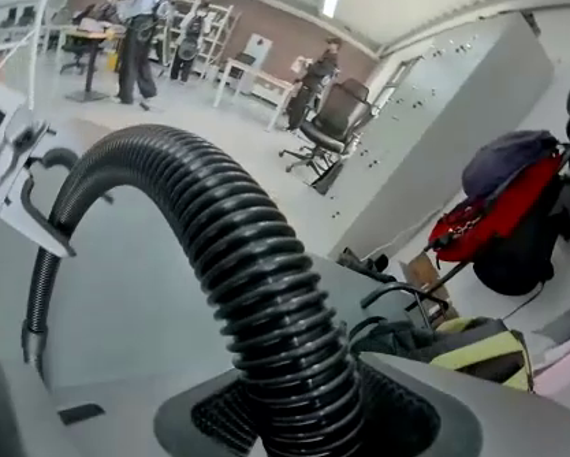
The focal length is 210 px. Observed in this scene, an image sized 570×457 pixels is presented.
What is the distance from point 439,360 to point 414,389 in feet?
1.266

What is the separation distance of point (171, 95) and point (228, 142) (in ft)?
5.473

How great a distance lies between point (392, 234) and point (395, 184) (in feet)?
1.120

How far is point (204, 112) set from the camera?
2.636 m

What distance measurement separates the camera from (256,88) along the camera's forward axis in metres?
4.436

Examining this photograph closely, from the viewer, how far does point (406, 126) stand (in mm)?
1039

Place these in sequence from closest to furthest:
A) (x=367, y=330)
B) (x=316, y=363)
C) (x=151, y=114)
(x=316, y=363) → (x=367, y=330) → (x=151, y=114)

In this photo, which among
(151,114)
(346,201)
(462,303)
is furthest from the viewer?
(151,114)

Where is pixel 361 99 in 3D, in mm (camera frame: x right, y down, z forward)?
(827, -1517, 2111)

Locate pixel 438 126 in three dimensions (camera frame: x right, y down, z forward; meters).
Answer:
(0.734, -0.535, 0.818)

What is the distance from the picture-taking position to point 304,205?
5.912 feet

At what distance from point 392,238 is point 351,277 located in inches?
22.96

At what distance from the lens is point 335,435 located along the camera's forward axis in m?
0.056

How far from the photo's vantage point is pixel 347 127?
227.1 cm

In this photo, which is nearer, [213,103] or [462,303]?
[462,303]

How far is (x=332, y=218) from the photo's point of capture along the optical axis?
5.116 feet

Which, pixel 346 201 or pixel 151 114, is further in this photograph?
pixel 151 114

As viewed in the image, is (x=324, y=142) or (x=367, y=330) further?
(x=324, y=142)

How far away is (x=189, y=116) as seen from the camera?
2.329 metres

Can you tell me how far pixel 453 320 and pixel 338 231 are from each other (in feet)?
3.371

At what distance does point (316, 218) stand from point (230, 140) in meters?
1.356

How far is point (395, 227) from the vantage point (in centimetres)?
116.6

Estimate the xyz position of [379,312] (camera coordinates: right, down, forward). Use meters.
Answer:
(0.371, 0.333, 0.719)
